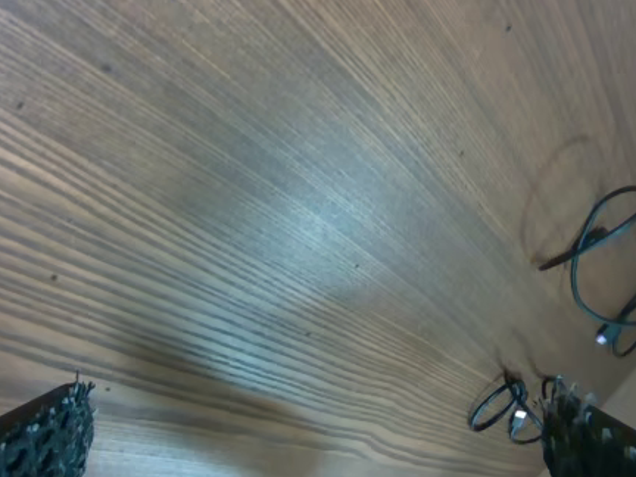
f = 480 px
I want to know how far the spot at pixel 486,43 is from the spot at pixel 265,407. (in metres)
0.318 m
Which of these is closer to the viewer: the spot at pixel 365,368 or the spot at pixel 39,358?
the spot at pixel 39,358
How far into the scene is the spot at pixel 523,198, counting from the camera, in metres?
0.421 m
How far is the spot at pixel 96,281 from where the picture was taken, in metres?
0.268 m
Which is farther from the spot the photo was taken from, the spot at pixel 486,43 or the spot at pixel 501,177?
the spot at pixel 501,177
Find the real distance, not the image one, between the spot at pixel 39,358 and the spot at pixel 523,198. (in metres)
0.387 m
